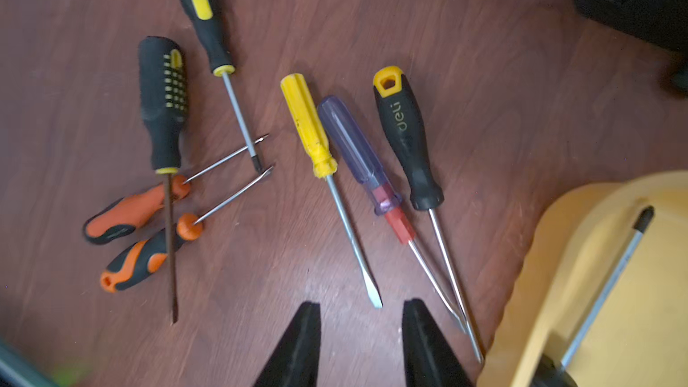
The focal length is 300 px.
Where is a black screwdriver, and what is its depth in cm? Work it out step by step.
Location: (160, 56)
Edge pixels: (159, 37), (176, 320)
Apparent size = √((176 − 159)² + (320 − 37)²) = 284 px
Physical size ≈ 19.7 cm
Distance from the camera = focal length × physical size ÷ apparent size = 300 × 19.7 ÷ 284 = 20.8 cm
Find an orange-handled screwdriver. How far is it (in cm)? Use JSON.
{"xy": [115, 223], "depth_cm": 22.3}
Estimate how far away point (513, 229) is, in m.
0.194
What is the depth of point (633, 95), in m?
0.185
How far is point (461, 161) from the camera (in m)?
0.201
